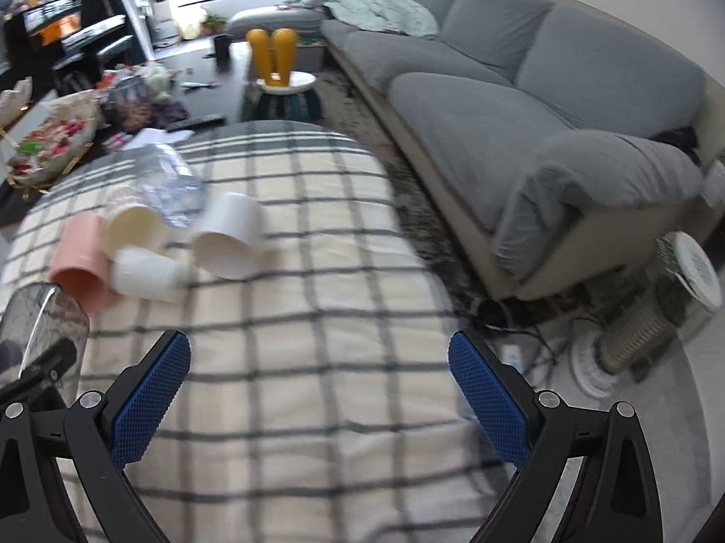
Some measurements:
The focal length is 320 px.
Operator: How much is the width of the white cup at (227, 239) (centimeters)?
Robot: 6.4 centimetres
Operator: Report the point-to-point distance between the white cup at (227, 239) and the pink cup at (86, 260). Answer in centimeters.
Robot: 14.3 centimetres
